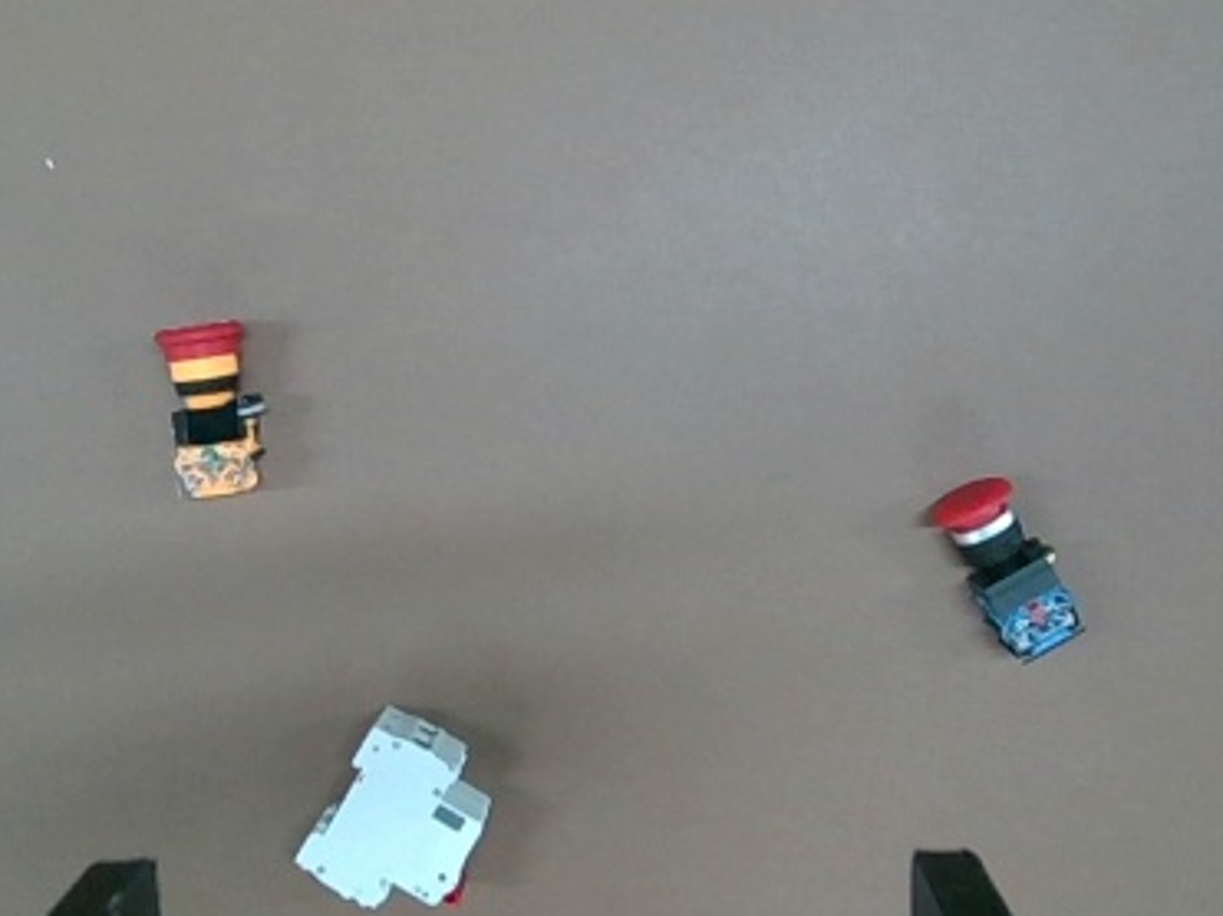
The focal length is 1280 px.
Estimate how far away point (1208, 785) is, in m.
0.601
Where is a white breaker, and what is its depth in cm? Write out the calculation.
Pixel: (403, 828)
Edge pixels: (359, 903), (456, 738)
Size in pixels = √((456 - 359)² + (903 - 738)²) = 191 px
Physical size ≈ 8.4 cm
Depth = focal length × physical size / size in pixels = 1280 × 8.4 / 191 = 56.3 cm
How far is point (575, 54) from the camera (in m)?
0.582
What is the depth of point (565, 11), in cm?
58.0
